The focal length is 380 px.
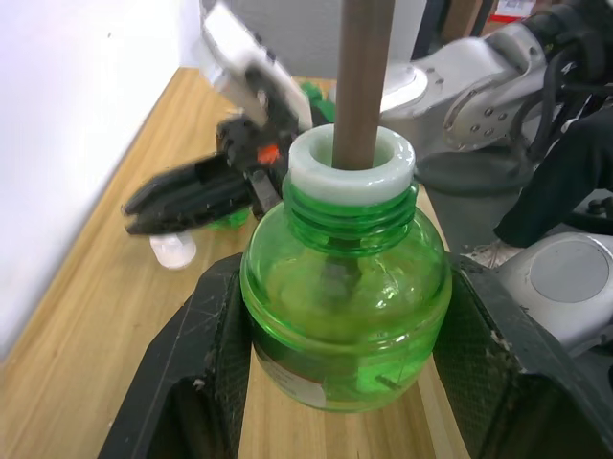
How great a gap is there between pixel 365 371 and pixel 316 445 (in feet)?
0.485

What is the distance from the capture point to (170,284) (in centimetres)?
25.3

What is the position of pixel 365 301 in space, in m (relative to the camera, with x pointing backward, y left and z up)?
(-0.066, -0.011, -0.013)

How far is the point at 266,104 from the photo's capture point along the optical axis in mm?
179

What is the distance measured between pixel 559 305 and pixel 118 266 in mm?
339

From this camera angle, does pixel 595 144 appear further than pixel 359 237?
Yes

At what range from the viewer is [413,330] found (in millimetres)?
68

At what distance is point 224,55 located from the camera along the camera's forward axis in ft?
0.519

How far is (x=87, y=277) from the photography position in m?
0.254

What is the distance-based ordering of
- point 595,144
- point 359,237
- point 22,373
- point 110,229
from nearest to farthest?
point 359,237 < point 22,373 < point 110,229 < point 595,144

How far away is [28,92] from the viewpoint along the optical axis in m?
0.230

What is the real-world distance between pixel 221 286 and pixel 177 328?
0.012m

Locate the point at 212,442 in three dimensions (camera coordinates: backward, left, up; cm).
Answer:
(-6.2, 1.5, -3.6)

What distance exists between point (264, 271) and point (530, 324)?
47 mm

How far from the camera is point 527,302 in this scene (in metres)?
0.325

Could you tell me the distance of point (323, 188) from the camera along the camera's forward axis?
6.1 cm

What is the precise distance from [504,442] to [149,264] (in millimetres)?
247

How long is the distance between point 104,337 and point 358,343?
20.8 centimetres

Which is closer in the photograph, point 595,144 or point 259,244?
point 259,244

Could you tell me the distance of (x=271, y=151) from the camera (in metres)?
0.196

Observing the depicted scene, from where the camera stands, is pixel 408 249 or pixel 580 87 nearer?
pixel 408 249

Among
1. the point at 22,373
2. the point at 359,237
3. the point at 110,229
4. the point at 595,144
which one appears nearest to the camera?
the point at 359,237

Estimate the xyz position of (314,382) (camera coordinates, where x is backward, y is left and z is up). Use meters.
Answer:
(-0.072, -0.002, -0.030)
